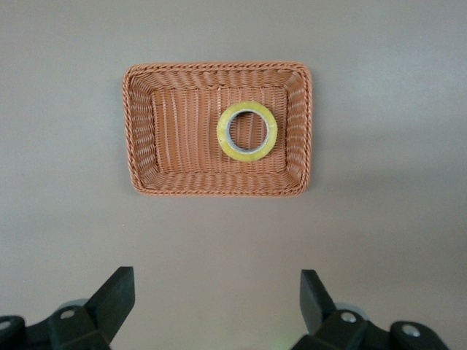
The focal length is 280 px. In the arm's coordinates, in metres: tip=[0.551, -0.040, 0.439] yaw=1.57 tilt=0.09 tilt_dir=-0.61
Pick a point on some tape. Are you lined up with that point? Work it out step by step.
Tape: at (242, 154)
Spot straight below the gripper: (241, 175)
Offset right in the picture ~ 0.004 m
Offset up in the picture ~ 0.046 m
Picture right, in the arm's axes = (cos(yaw), sin(yaw)) = (cos(1.57), sin(1.57)) = (0.001, 1.000)
Picture up, in the arm's axes = (-sin(yaw), cos(yaw)) = (-1.000, 0.001)
Move = offset right * picture right + offset up * picture up = 0.004 * (0.001, 1.000) + 0.046 * (-1.000, 0.001) = (-0.046, 0.004) m
Target = tip + move = (0.551, -0.040) + (-0.046, 0.004) = (0.505, -0.036) m
Distance to move = sqrt((-0.046)**2 + 0.004**2) = 0.046 m
Lined up (within 0.02 m)? 0.046 >= 0.02, so no
